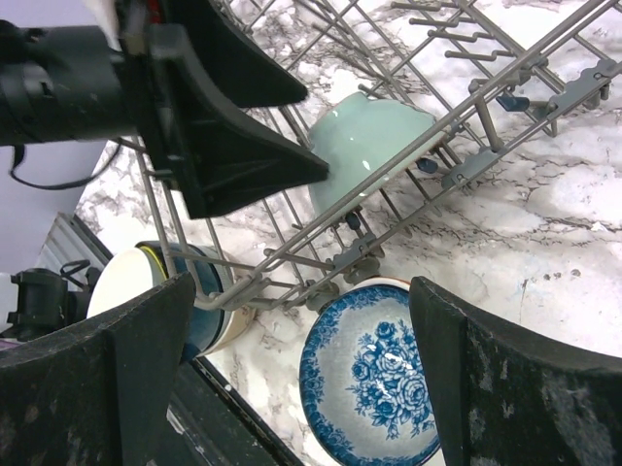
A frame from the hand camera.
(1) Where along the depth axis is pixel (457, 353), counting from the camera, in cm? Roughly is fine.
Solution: 10cm
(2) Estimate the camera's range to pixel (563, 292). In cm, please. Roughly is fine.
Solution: 28cm
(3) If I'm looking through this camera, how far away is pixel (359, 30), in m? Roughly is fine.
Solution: 0.44m
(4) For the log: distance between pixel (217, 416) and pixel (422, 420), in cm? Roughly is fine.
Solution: 27cm
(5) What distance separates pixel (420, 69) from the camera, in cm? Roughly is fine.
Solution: 39cm
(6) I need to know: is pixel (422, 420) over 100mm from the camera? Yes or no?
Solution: yes
